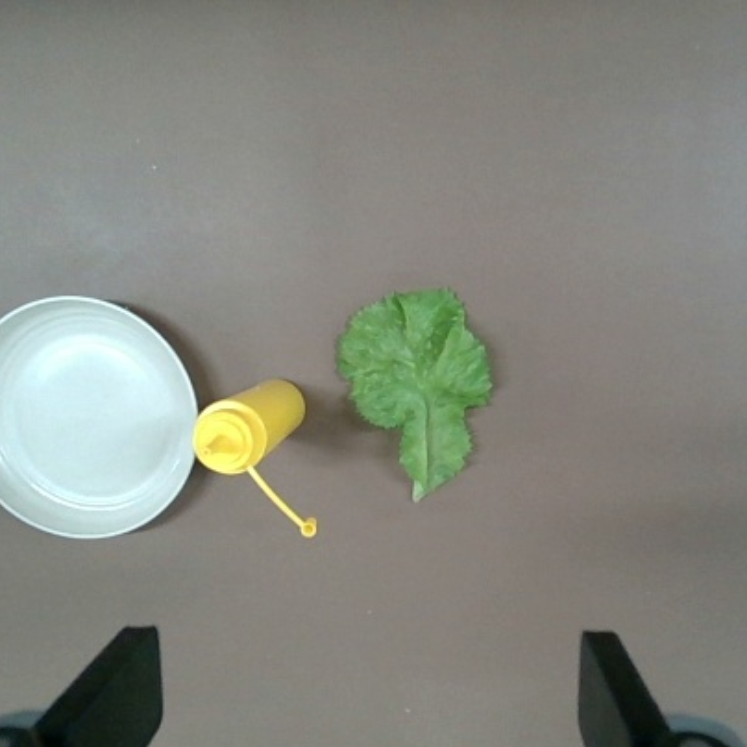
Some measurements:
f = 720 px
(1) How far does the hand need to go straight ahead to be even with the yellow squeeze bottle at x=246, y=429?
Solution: 0.28 m ahead.
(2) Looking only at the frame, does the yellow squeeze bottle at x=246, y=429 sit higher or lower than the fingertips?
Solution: In the frame, the yellow squeeze bottle at x=246, y=429 appears higher than the fingertips.
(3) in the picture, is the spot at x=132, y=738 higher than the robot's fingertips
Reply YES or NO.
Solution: NO.
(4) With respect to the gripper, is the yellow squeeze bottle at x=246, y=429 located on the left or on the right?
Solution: Pretty sure it's left.
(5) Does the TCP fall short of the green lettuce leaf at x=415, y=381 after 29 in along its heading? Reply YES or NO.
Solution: NO
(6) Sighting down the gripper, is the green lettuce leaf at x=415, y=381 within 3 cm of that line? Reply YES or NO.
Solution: YES
